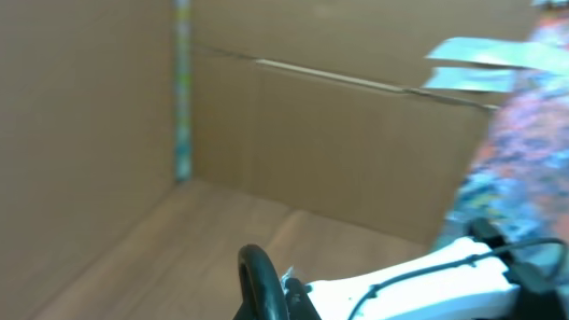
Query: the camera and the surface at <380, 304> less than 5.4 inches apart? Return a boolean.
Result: false
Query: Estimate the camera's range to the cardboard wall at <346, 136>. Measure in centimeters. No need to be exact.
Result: The cardboard wall at <346, 136> sits about 97 centimeters away.
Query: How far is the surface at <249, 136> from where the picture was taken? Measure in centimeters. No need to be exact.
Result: The camera is 107 centimeters from the surface at <249, 136>.
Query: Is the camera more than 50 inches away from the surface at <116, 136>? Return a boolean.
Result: false
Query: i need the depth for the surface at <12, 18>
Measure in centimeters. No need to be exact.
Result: Somewhere near 52 centimeters.
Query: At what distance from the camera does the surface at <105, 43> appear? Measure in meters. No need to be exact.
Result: I'd estimate 0.71 meters.
